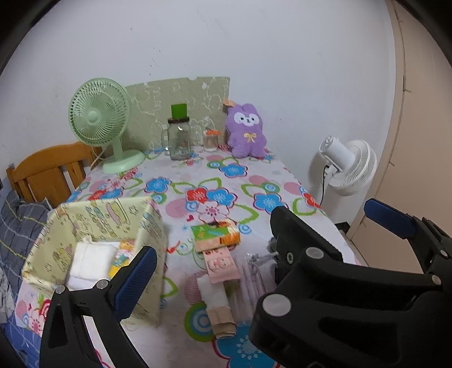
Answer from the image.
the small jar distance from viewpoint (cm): 60.6
